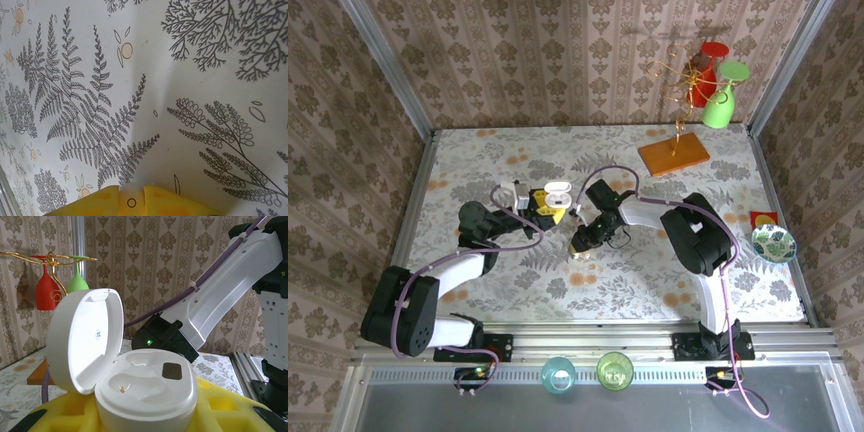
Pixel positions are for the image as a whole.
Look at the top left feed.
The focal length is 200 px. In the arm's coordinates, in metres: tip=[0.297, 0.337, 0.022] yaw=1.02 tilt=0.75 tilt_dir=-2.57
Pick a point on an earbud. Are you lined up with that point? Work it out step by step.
Earbud: at (131, 213)
Where the gripper would land if lowered straight down: (131, 194)
Error right in the picture ≈ 0.005 m
Error up in the picture ≈ -0.005 m
Picture right, in the arm's axes = (cos(yaw), sin(yaw)) = (cos(1.02), sin(1.02)) = (0.523, 0.852)
Picture up, in the arm's axes = (-sin(yaw), cos(yaw)) = (-0.852, 0.523)
Move = error right × picture right + error up × picture up = 0.005 × (0.523, 0.852) + (-0.005) × (-0.852, 0.523) = (0.007, 0.002) m
Target = tip + move = (0.297, 0.337) + (0.007, 0.002) = (0.304, 0.339) m
Length of the move = √(0.007² + 0.002²) = 0.007 m
Lined up (within 0.02 m)? 0.007 < 0.02, so yes
